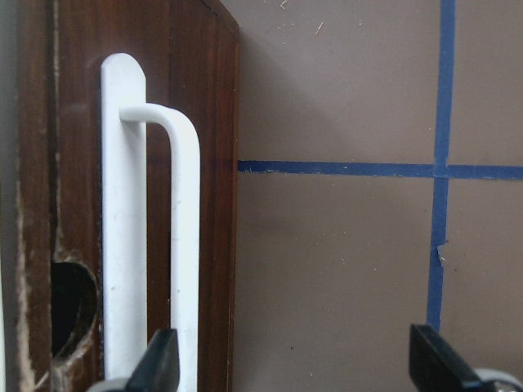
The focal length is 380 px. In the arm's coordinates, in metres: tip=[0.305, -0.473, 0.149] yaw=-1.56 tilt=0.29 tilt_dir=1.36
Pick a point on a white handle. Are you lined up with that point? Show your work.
White handle: at (126, 112)
Going straight down, the gripper lands at: (331, 262)
Offset right in the picture: about -0.067 m
Offset up in the picture: about 0.096 m
Picture right, in the arm's axes = (cos(yaw), sin(yaw)) = (cos(-1.56), sin(-1.56)) = (0.011, -1.000)
Picture up, in the arm's axes = (-sin(yaw), cos(yaw)) = (1.000, 0.011)
Move = offset right * picture right + offset up * picture up = -0.067 * (0.011, -1.000) + 0.096 * (1.000, 0.011) = (0.095, 0.068) m
Target = tip + move = (0.305, -0.473) + (0.095, 0.068) = (0.400, -0.405) m
Length of the move = sqrt(0.095^2 + 0.068^2) = 0.117 m
Lined up (within 0.02 m)? 0.117 >= 0.02, so no
